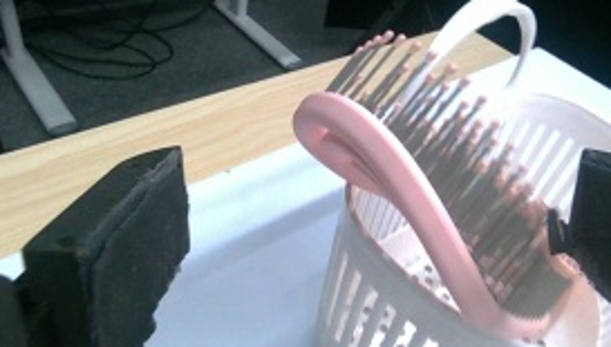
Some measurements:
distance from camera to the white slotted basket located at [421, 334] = 16 cm
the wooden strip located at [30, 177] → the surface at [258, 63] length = 131 cm
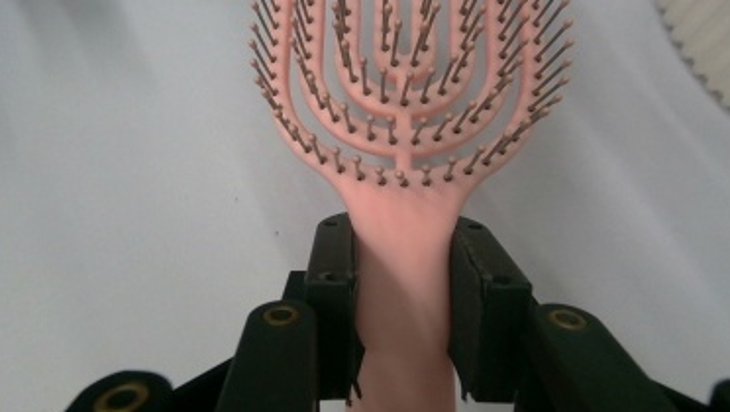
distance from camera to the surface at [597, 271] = 15 cm
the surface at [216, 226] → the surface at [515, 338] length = 13 cm
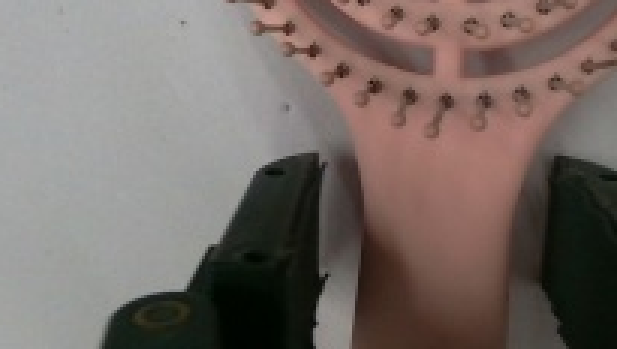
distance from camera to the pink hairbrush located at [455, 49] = 7 cm
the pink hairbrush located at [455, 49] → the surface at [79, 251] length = 8 cm
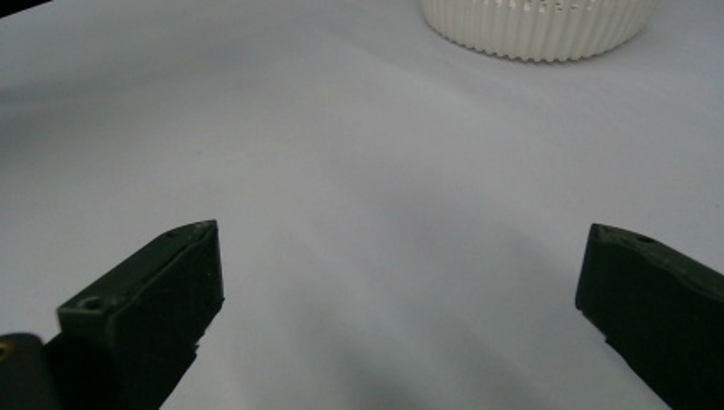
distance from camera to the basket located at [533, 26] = 21 cm
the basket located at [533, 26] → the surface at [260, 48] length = 19 cm
